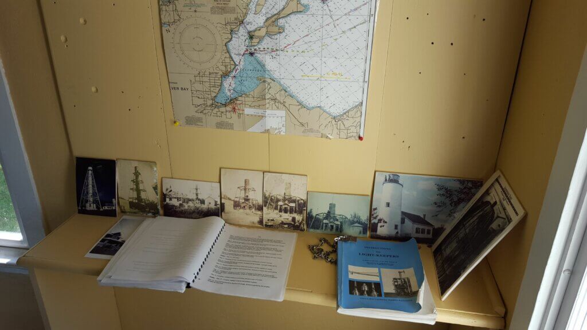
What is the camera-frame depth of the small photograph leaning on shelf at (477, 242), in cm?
106.8
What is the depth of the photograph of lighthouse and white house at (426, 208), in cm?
123.2
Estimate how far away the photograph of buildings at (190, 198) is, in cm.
135.8
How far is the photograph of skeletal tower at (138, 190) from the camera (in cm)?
137.5
